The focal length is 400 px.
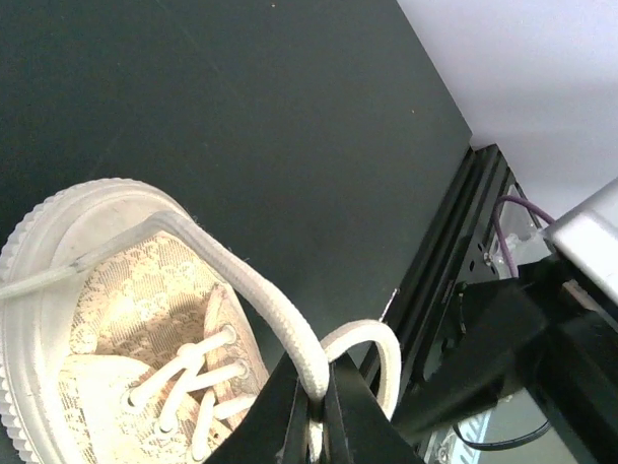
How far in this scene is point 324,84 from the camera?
1.155 ft

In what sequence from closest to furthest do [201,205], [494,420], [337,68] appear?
[201,205] < [337,68] < [494,420]

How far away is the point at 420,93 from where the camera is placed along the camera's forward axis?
471 mm

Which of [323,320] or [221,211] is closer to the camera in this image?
[221,211]

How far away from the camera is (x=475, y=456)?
0.364 m

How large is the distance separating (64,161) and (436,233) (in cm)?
34.1

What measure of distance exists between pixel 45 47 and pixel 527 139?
23.01 inches

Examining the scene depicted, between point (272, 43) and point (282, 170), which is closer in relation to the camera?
point (282, 170)

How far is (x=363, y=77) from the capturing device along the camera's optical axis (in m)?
0.396

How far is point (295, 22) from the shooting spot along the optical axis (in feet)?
1.132

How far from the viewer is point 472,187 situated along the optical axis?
510 mm

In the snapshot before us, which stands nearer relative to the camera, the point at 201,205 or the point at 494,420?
the point at 201,205

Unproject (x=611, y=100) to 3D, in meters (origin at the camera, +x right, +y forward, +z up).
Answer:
(0.382, 0.494, 0.167)

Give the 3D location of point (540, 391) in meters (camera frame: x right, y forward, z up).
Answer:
(0.095, 0.162, -0.066)

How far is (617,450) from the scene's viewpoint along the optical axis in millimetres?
133

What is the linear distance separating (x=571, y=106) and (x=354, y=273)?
1.370 ft

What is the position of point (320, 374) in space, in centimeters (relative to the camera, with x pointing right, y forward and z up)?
(0.2, 7.1, -2.5)

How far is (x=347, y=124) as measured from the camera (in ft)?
1.181

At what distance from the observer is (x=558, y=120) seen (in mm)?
535

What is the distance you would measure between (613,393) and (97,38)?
28.5 cm

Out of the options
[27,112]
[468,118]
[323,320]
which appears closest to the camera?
[27,112]

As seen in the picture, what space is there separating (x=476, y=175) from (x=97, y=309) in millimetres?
501

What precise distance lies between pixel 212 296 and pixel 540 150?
568mm
